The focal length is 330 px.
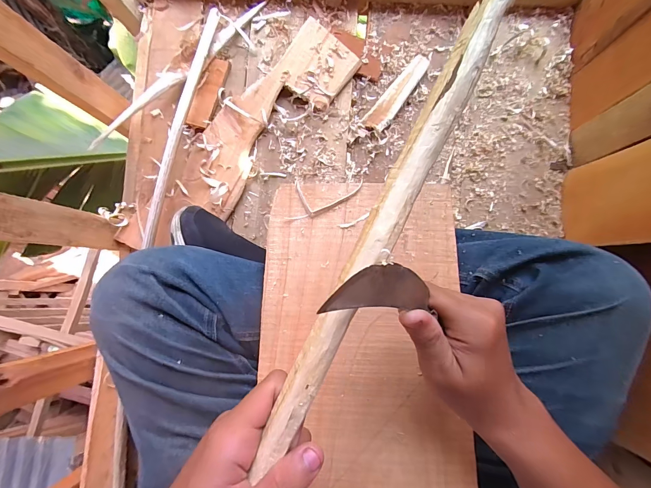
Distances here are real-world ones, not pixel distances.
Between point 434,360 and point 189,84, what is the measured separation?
507 mm

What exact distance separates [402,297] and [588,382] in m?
0.252

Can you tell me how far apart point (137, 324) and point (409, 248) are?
27.4 centimetres

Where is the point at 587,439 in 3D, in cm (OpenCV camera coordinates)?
(24.1, 18.0, 30.2)

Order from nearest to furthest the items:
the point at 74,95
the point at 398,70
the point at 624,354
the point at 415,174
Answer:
1. the point at 415,174
2. the point at 624,354
3. the point at 74,95
4. the point at 398,70

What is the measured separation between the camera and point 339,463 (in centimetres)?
29.6

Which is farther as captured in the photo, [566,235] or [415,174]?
[566,235]

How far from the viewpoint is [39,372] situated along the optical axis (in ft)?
1.388

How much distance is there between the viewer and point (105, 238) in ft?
1.701

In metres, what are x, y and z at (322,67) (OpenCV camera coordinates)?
(-0.004, -0.280, 0.520)

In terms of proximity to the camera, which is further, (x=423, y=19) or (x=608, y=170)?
(x=423, y=19)

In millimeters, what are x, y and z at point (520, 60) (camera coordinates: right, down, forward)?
(307, -290, 517)

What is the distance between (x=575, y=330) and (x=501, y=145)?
315 millimetres

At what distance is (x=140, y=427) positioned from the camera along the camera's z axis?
32.8 cm

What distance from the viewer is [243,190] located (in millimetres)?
536

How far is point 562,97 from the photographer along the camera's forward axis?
1.657ft

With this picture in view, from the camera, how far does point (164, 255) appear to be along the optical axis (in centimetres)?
33.7

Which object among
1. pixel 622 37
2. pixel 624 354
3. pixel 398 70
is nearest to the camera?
pixel 624 354

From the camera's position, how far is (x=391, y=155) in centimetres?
52.6

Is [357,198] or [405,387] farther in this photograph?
[357,198]

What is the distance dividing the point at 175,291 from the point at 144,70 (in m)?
0.461

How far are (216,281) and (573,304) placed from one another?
1.109 feet

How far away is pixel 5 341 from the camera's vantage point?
158.7 cm
